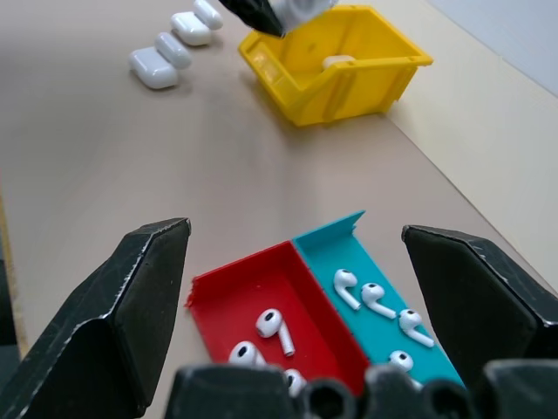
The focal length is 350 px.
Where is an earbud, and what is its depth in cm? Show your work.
Pixel: (343, 278)
Opposite edges: (343, 269), (348, 304)
Apparent size = sqrt((348 - 343)^2 + (304 - 269)^2) = 35 px
Actual size ≈ 2.5 cm
Distance from the camera = focal length * actual size / apparent size = 350 * 2.5 / 35 = 25.0 cm
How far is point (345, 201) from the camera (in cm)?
31.1
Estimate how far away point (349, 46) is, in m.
0.425
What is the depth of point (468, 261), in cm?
7.1
